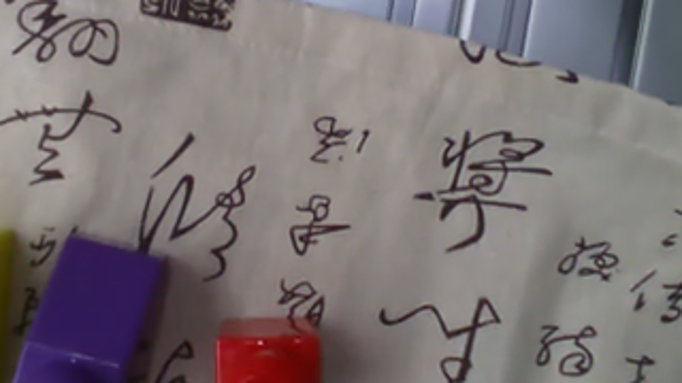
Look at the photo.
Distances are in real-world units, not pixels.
Tell me how far it is between the point at (536,122) and the point at (446,196).

From the point at (536,122) to the point at (446,196) it is 3.9cm.

Compute the norm of the vector from the point at (565,115) to the point at (420,158).

The direct distance between the point at (565,115) and the point at (420,158) works out to 4.9cm.

Could you estimate how far the point at (333,50) is from the camera?

The distance between the lens and the point at (333,50) is 32.2cm.

Say the depth of the point at (565,115).

The range from the camera to the point at (565,115) is 31.7cm.

Report the depth value at the point at (536,122).

The camera sees the point at (536,122) at a depth of 32.0cm.

Roughly how far is the point at (465,256) from the point at (559,209) in the actual scene?

The actual distance between the point at (465,256) and the point at (559,209) is close to 3.5cm.

